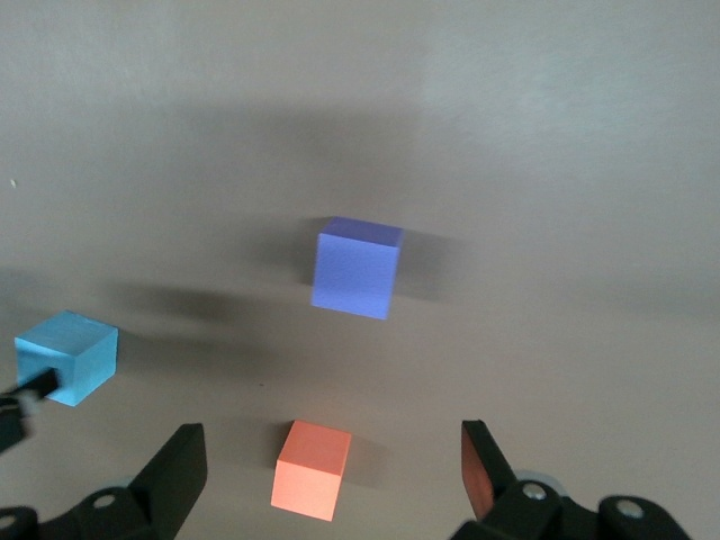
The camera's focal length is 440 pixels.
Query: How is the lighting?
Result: The lighting is soft and rather dim, with blurred shadows around the blocks.
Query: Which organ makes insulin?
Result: The pancreas
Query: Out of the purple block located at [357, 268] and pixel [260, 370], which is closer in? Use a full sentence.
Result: Looking at the purple block located at [357, 268] and pixel [260, 370], the camera sits closer to the purple block located at [357, 268].
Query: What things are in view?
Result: Three coloured blocks and some black gripper parts are in view on a grey surface.
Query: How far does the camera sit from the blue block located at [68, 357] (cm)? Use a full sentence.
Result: Measured from the camera, the blue block located at [68, 357] is 39 cm away.
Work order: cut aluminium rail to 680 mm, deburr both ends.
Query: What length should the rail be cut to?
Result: The rail should be cut to 680 mm.
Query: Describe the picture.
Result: A camera looks down on a plain grey surface with a light blue, a violet-blue and an orange block, while black mechanical parts reach in from the edges.
